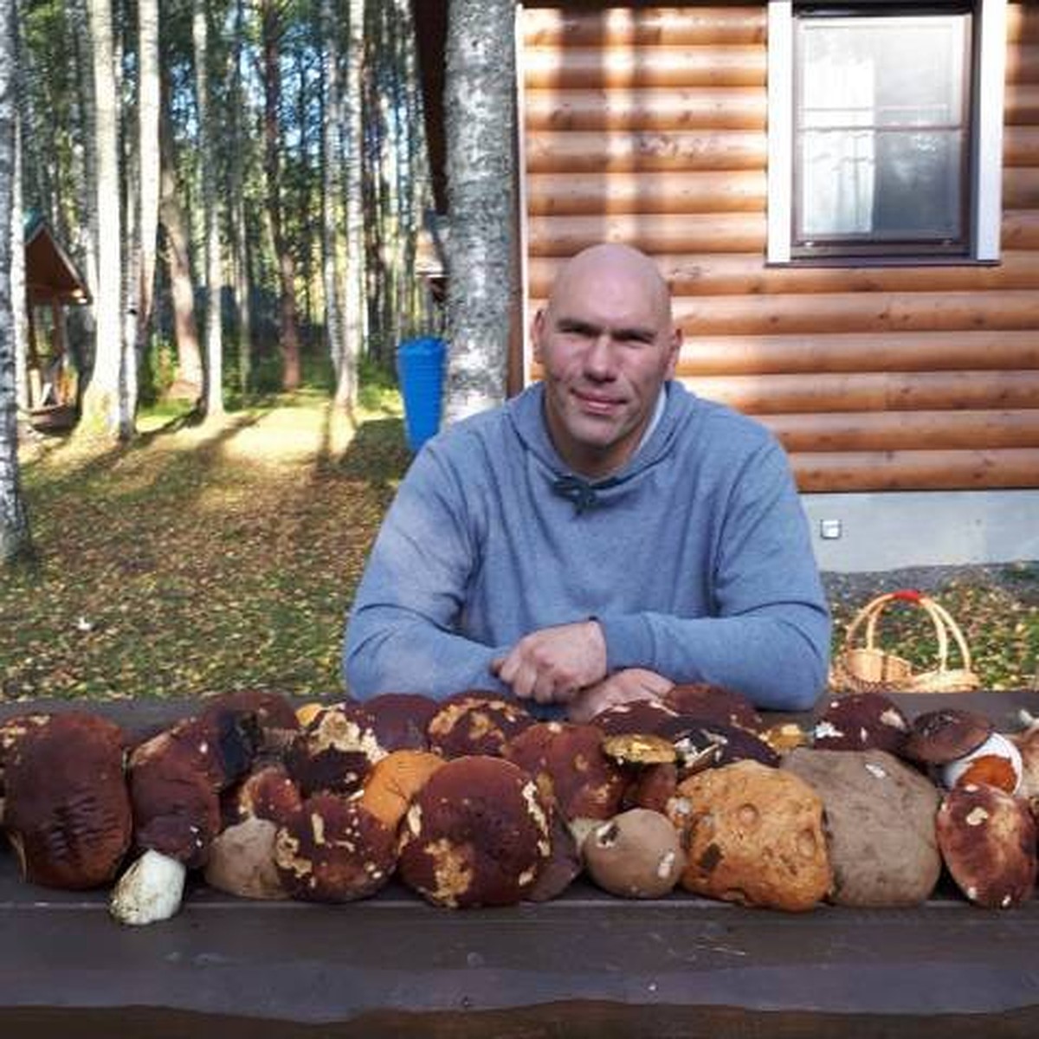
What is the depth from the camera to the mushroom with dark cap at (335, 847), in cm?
137.2
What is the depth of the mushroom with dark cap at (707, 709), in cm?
175.2
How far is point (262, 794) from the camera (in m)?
1.479
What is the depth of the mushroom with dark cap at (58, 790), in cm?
143.2
